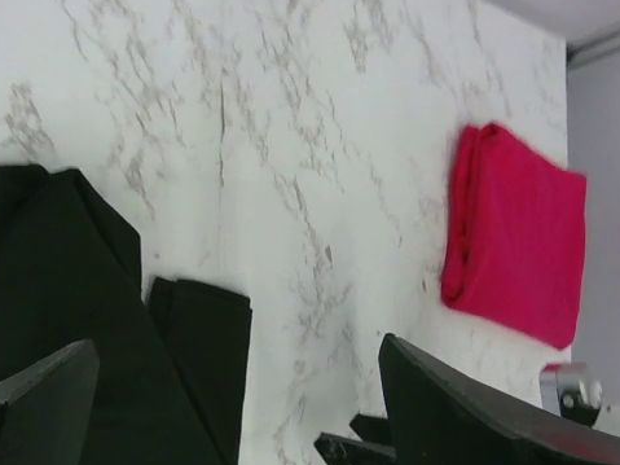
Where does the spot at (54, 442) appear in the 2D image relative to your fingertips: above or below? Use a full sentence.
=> The spot at (54, 442) appears below the fingertips in the 2D image.
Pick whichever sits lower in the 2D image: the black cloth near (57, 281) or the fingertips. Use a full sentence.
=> The fingertips are lower in the 2D image.
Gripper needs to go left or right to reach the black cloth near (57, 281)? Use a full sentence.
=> The black cloth near (57, 281) lies to the gripper's left.
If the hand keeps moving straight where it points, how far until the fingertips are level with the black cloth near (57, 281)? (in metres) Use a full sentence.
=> Moving straight along its axis, the tool tip reaches the level of the black cloth near (57, 281) after 0.129 metres.
